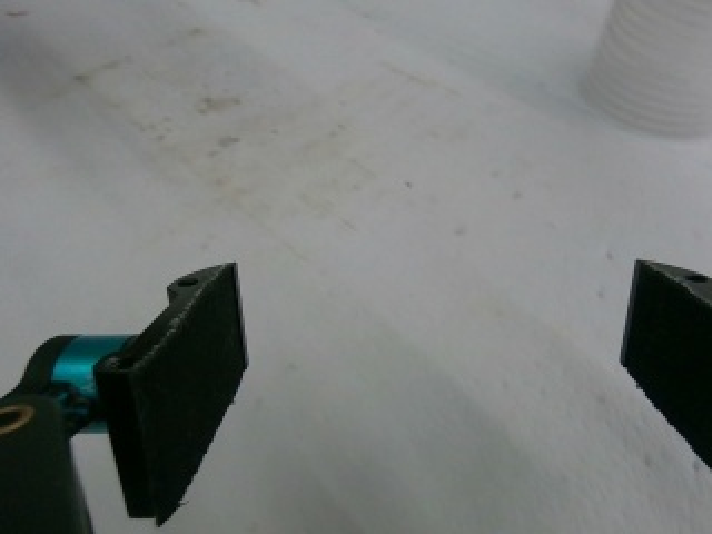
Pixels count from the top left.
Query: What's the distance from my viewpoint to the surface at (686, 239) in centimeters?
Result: 17.7 centimeters
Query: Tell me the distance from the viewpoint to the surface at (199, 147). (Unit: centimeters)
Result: 21.5 centimeters
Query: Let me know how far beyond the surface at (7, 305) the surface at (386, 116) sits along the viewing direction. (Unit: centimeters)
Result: 6.2 centimeters
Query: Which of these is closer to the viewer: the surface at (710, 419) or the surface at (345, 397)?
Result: the surface at (710, 419)
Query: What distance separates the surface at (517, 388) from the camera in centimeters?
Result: 14.2 centimeters
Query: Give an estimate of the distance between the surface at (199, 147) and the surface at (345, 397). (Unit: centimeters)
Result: 13.3 centimeters
